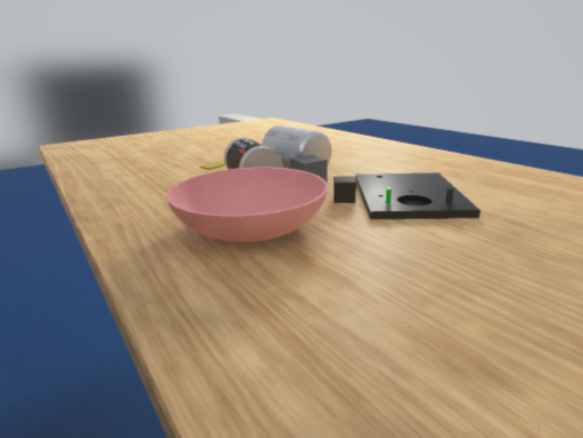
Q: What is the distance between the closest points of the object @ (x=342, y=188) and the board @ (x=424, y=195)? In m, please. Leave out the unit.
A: 0.010
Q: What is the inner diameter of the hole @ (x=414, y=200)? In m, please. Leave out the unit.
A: 0.044
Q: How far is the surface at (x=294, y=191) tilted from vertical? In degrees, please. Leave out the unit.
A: 39
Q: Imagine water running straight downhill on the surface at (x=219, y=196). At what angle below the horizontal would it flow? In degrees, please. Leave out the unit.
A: 45
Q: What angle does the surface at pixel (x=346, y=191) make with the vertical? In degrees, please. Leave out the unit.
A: 0
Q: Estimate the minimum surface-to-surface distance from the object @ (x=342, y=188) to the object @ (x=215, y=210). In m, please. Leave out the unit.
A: 0.044
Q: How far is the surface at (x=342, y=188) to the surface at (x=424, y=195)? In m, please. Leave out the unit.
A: 0.109
